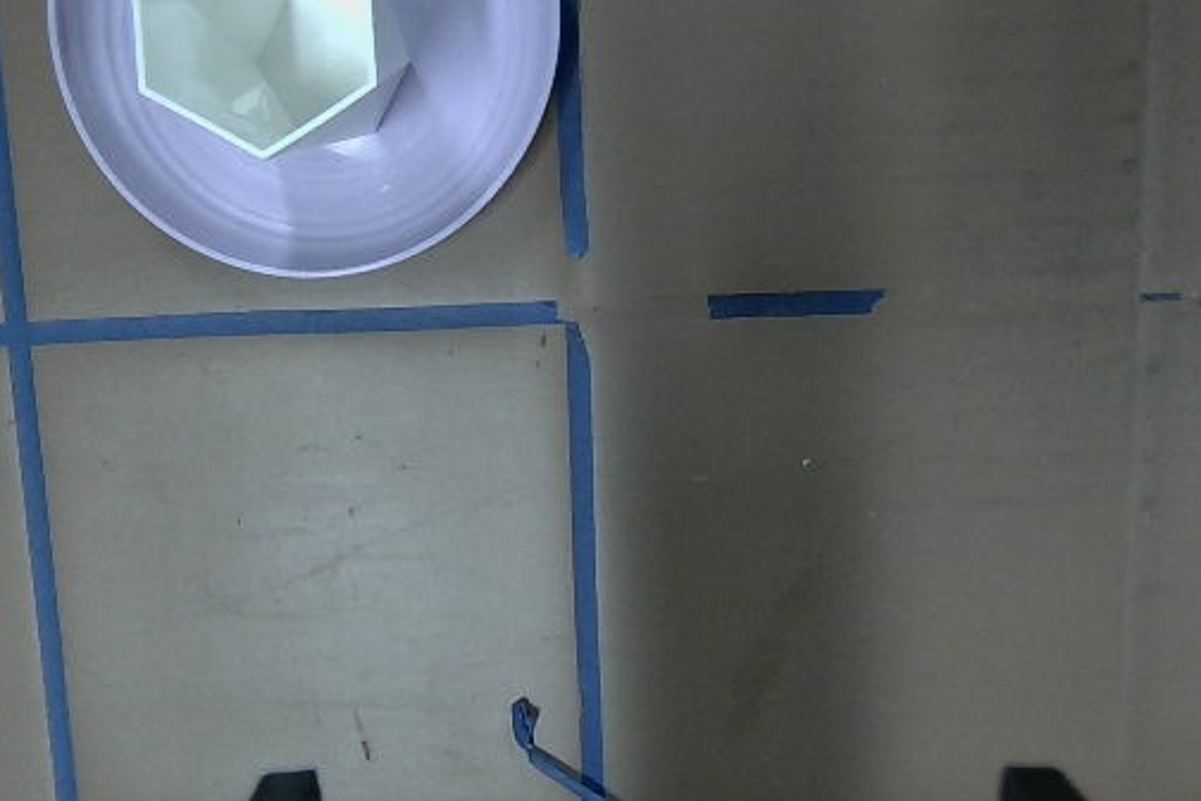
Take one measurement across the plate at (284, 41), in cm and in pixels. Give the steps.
Real size ~ 20.1 cm
Opposite edges: (51, 41), (556, 41)
Size in pixels = 556 - 51 = 505 px
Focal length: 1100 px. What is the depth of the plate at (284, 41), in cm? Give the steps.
Distance = focal length * real size / size in pixels = 1100 * 20.1 / 505 = 43.8 cm
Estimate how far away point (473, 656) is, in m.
0.49
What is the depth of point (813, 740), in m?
0.50
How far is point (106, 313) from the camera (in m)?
0.47
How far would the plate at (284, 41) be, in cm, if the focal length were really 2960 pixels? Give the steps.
Distance = focal length * real size / size in pixels = 2960 * 20.1 / 505 = 117.8 cm
